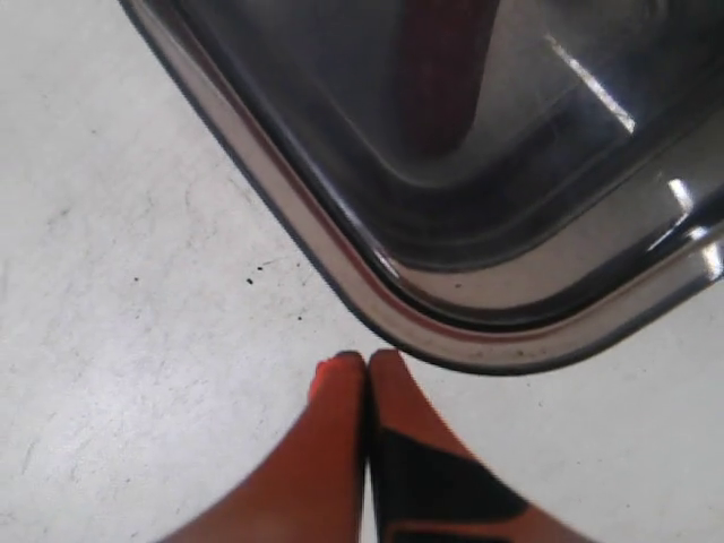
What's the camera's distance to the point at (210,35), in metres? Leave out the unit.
0.185
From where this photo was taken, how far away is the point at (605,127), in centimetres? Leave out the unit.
18.0
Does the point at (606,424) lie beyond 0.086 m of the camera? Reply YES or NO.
YES
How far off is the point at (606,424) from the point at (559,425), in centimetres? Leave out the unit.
1.6
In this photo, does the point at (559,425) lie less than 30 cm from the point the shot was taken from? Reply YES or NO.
YES
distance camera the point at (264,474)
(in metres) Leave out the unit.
0.073
